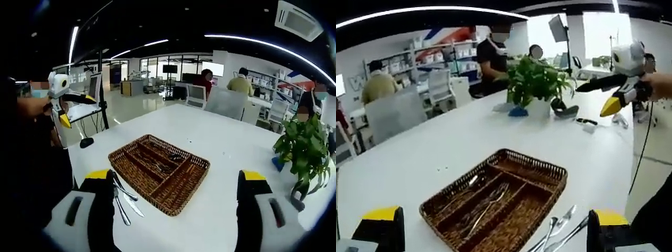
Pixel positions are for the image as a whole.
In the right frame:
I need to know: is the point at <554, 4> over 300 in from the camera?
no
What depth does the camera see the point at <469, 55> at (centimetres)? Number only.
484.8
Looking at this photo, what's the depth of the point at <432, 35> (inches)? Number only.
159.6
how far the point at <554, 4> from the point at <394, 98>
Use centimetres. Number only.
467.0
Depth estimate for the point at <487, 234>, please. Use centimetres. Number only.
32.4
